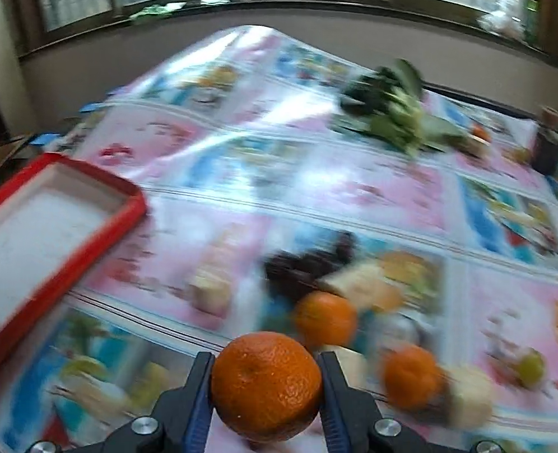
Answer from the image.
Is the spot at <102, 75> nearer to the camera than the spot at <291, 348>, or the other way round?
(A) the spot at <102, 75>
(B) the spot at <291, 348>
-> B
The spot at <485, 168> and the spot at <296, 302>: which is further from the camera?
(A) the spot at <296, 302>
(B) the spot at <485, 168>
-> B
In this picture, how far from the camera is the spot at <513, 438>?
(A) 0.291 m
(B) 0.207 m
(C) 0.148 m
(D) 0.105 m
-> C
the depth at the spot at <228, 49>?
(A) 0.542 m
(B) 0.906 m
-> A
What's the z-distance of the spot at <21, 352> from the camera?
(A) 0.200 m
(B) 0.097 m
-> A
